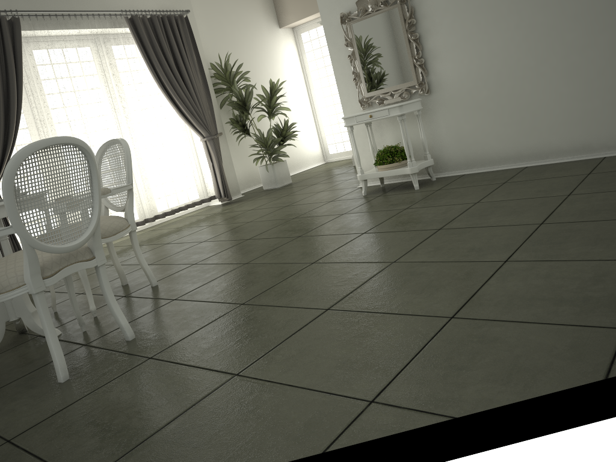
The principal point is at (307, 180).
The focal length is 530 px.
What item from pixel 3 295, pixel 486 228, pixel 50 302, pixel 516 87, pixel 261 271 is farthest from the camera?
pixel 516 87

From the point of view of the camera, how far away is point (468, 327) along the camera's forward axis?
1929mm

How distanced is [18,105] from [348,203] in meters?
3.45

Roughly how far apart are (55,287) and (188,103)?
10.2 ft

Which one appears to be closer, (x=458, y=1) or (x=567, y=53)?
(x=567, y=53)

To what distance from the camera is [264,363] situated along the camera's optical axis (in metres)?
2.05

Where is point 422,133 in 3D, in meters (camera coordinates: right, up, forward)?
(1.10, 0.45, 5.08)

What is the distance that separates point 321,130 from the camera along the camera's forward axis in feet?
31.8

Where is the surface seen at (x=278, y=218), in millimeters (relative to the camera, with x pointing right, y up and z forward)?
(-291, -364, 5194)

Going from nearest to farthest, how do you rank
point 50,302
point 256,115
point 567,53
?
point 50,302
point 567,53
point 256,115

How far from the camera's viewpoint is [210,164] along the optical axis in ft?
23.4

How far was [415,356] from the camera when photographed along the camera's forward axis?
1812 millimetres

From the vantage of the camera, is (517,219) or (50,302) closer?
(517,219)

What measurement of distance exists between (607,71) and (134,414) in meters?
4.10

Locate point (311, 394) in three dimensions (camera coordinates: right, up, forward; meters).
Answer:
(0.01, -0.70, 1.73)

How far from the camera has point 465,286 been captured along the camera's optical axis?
2.32 m

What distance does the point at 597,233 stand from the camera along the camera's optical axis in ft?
8.46

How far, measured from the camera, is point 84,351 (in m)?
2.69

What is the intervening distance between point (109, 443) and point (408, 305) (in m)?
1.24

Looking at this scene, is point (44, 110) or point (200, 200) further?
point (200, 200)

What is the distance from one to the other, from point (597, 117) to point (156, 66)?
4.89m

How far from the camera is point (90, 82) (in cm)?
611

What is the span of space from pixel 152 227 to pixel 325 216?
3055 mm
